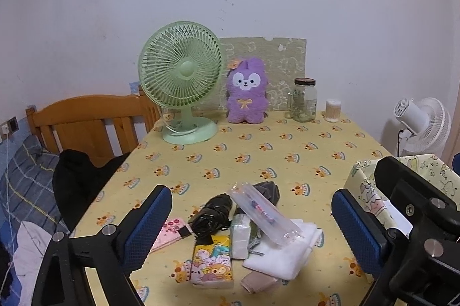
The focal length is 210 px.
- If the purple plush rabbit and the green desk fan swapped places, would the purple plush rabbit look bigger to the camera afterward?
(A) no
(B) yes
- B
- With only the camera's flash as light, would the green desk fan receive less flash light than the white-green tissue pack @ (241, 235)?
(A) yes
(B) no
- A
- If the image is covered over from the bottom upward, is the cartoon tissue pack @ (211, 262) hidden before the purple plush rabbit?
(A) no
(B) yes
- B
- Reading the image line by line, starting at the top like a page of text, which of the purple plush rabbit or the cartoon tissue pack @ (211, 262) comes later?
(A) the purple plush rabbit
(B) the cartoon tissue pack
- B
